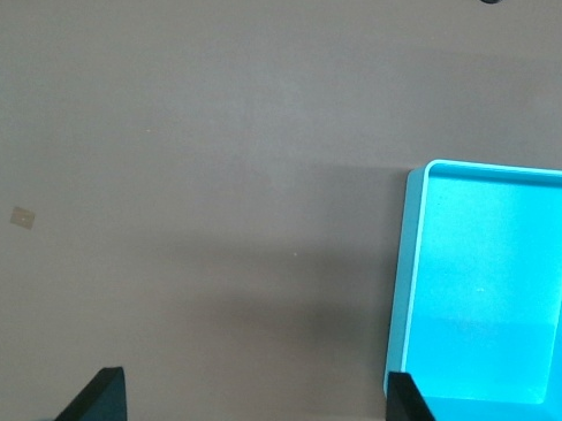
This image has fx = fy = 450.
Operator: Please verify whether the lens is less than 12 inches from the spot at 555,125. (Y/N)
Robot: N.
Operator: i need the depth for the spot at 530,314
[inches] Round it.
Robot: Looks like 23 inches.
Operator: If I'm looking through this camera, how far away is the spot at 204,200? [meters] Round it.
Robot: Approximately 0.57 meters.
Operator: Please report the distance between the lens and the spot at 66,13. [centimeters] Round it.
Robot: Roughly 56 centimeters.
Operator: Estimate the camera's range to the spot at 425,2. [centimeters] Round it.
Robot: Somewhere near 55 centimeters.
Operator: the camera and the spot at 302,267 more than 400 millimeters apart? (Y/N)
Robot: Y.
